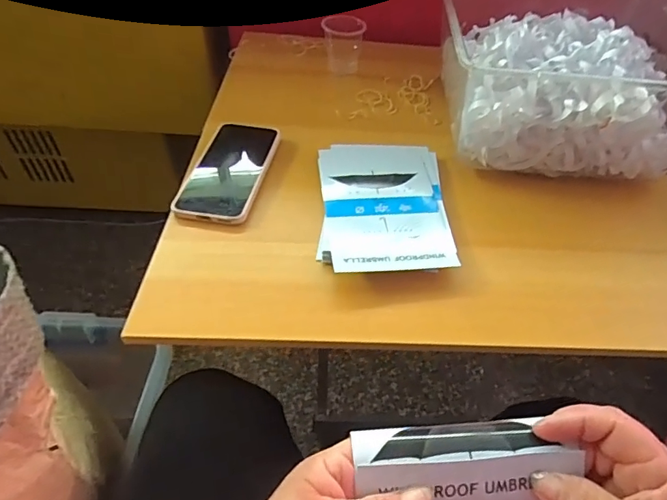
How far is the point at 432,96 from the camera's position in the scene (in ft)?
2.227

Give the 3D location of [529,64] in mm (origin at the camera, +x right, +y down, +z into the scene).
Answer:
(214, -202, 499)

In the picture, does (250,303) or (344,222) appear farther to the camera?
(344,222)

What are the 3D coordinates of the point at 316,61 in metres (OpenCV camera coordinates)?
(-0.025, -0.300, 0.760)

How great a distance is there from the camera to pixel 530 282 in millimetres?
475

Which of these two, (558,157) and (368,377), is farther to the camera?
(368,377)

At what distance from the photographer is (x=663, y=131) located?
20.19 inches

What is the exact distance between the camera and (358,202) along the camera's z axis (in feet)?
1.651

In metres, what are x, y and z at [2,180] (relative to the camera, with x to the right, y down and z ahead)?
(-0.840, -0.179, 1.296)

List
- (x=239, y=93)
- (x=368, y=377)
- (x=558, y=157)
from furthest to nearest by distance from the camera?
(x=368, y=377), (x=239, y=93), (x=558, y=157)

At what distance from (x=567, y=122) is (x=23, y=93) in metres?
0.984

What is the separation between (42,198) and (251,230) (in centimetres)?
108.5

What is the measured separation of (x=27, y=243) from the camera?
1201 millimetres

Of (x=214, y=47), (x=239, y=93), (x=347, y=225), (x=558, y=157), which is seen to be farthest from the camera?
(x=214, y=47)

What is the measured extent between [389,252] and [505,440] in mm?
230

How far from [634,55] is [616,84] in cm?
7.6

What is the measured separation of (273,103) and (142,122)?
51.9 cm

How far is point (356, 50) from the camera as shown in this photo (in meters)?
0.723

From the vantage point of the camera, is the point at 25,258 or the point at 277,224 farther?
the point at 25,258

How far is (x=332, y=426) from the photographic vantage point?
92.0cm

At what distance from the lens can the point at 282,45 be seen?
79.0cm

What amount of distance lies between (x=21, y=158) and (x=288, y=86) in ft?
2.849

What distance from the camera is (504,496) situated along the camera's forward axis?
23.7cm
